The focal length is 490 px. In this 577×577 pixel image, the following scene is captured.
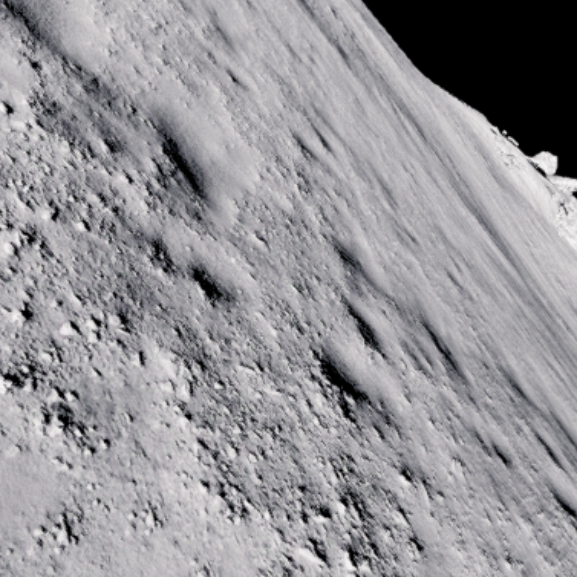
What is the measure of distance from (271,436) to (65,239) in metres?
1.67

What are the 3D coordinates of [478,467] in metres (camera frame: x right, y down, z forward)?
(1.93, 1.76, 5.01)

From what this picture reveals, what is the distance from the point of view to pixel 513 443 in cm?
623

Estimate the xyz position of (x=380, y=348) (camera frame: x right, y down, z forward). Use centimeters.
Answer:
(96, 58, 504)

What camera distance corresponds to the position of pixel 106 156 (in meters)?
3.63

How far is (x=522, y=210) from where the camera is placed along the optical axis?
37521 mm

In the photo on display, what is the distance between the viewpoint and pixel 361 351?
185 inches

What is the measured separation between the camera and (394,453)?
403 centimetres

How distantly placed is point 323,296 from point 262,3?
336 inches

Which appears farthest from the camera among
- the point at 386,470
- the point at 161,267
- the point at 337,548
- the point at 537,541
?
the point at 537,541

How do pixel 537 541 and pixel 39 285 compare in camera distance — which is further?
pixel 537 541

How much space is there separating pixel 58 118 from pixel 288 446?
270 cm

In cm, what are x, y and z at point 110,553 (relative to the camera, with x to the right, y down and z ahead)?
(-67, 100, 216)

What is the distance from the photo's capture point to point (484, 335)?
27.6ft

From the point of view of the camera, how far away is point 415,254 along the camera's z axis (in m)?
8.20

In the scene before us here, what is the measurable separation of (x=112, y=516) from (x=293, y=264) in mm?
2876

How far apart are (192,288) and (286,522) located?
5.03ft

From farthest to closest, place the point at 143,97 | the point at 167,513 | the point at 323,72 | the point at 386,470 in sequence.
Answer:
the point at 323,72 → the point at 143,97 → the point at 386,470 → the point at 167,513

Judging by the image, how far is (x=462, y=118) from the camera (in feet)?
148

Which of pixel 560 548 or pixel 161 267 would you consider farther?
pixel 560 548

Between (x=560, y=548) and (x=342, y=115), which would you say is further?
(x=342, y=115)

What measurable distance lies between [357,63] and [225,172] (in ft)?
44.2

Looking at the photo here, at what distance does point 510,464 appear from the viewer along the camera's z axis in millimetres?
5705
